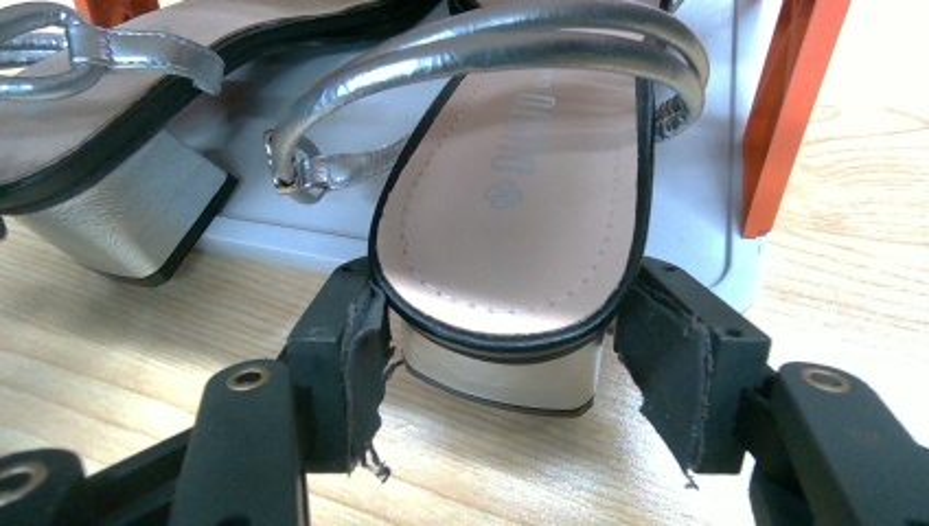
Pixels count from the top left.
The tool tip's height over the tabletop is 1.5 inches.
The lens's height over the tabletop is 5.5 inches.
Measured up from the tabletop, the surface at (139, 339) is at 0.0 inches.
